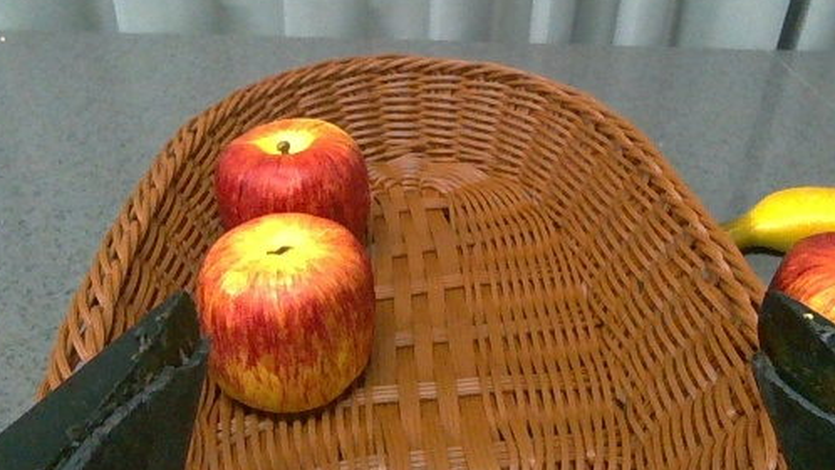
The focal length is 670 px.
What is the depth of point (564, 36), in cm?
67.3
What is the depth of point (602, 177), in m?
0.343
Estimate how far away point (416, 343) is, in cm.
29.1
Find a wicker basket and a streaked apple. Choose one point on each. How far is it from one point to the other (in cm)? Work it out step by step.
Wicker basket: pixel (554, 398), depth ~ 26.5 cm
Streaked apple: pixel (285, 281), depth ~ 23.0 cm
Difference across the image ~ 11.3 cm
Depth difference = 26.5 - 23.0 = 3.5 cm
Straight-line distance = sqrt(difference across the image**2 + depth difference**2) = sqrt(11.3**2 + 3.5**2) = 11.8 cm
